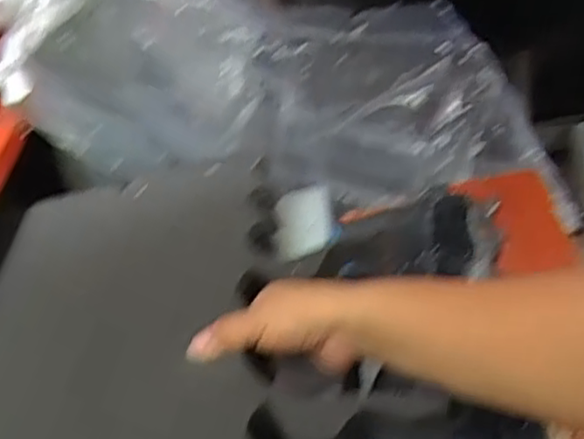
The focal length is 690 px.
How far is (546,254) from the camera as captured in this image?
2.581ft

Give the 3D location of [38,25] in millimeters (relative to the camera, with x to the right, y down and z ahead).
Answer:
(-239, -182, 635)

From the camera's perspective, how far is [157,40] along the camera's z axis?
734 mm

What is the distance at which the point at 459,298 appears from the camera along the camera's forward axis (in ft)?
1.503

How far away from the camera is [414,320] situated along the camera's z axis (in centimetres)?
47.0

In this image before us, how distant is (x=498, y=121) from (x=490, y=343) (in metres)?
0.426

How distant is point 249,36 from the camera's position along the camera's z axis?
77.1 centimetres

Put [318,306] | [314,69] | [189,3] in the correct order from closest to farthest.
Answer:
[318,306]
[189,3]
[314,69]

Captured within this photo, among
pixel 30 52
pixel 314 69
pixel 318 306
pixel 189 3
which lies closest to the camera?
pixel 318 306

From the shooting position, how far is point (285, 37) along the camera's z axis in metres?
0.777

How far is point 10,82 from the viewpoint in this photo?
0.689 metres

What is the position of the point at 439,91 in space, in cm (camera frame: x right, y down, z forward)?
(16.7, -14.6, 79.1)

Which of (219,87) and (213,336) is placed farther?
(219,87)

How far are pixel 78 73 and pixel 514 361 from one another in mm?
472

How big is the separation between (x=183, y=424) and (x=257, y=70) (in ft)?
1.392

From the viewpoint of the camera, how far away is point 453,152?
0.815m

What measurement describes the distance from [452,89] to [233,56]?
252 millimetres

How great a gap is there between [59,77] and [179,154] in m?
0.171

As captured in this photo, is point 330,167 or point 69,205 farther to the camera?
point 330,167

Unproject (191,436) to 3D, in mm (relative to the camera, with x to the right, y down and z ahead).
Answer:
(-77, 167, 539)

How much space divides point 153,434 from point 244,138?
37.4 centimetres

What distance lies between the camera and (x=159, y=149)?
2.442 ft

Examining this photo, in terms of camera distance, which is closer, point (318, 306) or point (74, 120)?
point (318, 306)
